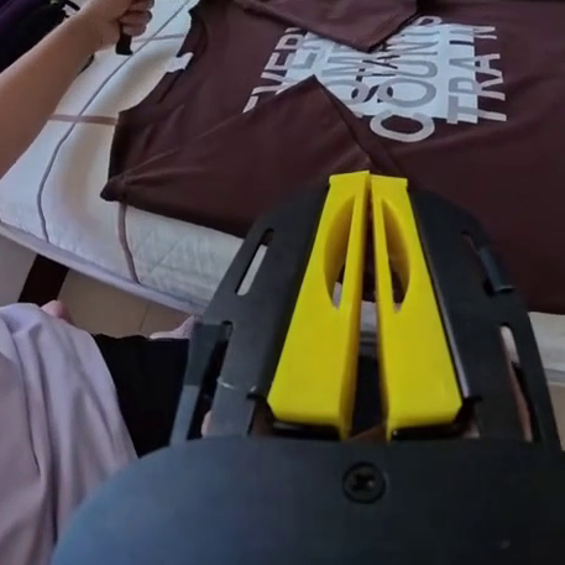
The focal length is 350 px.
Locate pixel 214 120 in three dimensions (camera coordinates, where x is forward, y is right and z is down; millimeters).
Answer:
(428, -97, -206)

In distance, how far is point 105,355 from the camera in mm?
411

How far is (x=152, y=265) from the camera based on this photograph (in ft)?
1.552

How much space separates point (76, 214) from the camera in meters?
0.513

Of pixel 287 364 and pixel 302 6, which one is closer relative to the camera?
pixel 287 364

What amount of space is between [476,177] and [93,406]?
463mm

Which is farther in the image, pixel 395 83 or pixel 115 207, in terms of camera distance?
pixel 115 207

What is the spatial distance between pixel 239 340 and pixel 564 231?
33.0 centimetres

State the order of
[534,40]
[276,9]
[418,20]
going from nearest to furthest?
[534,40] → [418,20] → [276,9]

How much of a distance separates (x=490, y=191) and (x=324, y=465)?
327 millimetres

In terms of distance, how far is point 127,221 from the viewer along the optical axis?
0.457 meters

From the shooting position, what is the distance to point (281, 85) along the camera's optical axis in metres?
0.417

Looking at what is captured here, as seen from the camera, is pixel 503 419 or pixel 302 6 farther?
pixel 302 6

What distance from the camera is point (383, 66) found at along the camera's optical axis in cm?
38.0

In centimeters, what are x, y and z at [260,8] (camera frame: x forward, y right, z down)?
(50.5, -6.6, -47.8)

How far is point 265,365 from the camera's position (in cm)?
7.3

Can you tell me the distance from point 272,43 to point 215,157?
23.3 cm

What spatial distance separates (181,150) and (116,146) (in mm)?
119

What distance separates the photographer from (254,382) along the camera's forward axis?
71 millimetres

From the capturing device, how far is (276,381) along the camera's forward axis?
0.232ft

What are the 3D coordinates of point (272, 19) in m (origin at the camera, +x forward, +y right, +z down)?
(0.496, -0.040, -0.444)

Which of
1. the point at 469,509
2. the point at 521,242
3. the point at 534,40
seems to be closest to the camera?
the point at 469,509

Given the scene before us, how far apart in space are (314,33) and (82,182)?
0.430m
